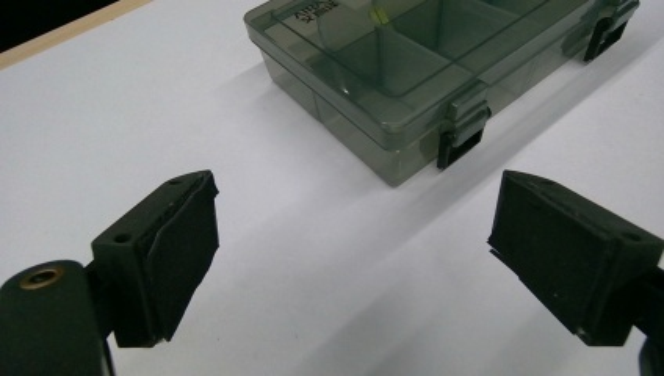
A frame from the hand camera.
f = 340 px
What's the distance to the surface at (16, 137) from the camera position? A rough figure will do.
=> Approximately 0.25 meters
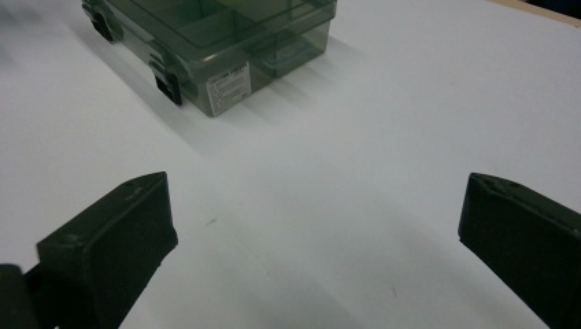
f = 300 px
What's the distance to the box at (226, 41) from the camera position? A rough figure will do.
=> Approximately 0.19 meters
